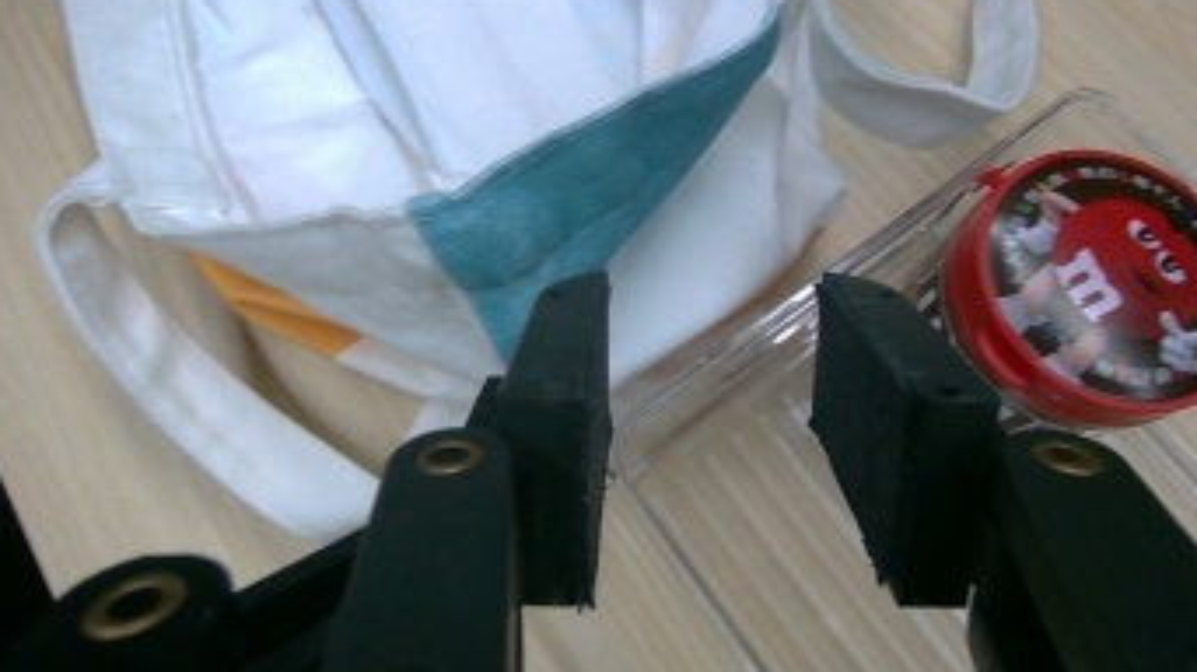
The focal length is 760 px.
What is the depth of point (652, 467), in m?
0.229
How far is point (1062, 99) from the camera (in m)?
0.286
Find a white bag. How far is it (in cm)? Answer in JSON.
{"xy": [456, 82], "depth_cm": 27.4}
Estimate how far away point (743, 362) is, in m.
0.240
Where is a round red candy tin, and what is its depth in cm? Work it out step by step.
Position in the image: (1097, 295)
Edge pixels: (1099, 152), (1099, 425)
Apparent size = 425 - 152 = 273 px
Actual size: about 6.5 cm
Distance = focal length * actual size / apparent size = 760 * 6.5 / 273 = 18.1 cm
